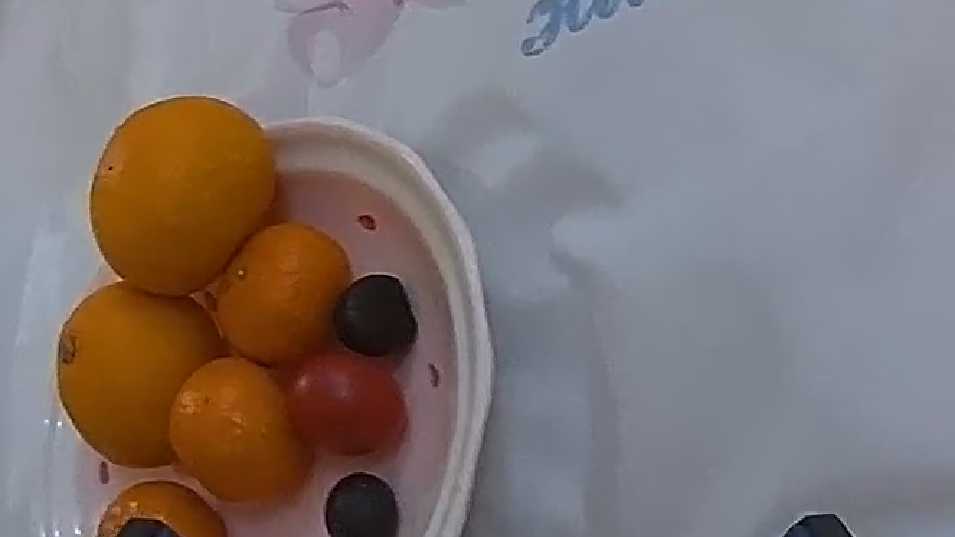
Operator: is the red tomato over 2.1 centimetres wide
A: Yes
B: No
Robot: A
Operator: Which of the white bowl and the cloth is at the front, depth-wise?
A: the white bowl
B: the cloth
Robot: B
Operator: what's the real distance the cloth @ (949,274) to the white bowl @ (465,328)
A: 5.5 centimetres
B: 11.7 centimetres
Robot: B
Operator: How far is the red tomato from where the picture was taken?
A: 23.5 centimetres
B: 43.4 centimetres
C: 80.2 centimetres
D: 148.4 centimetres
Robot: A
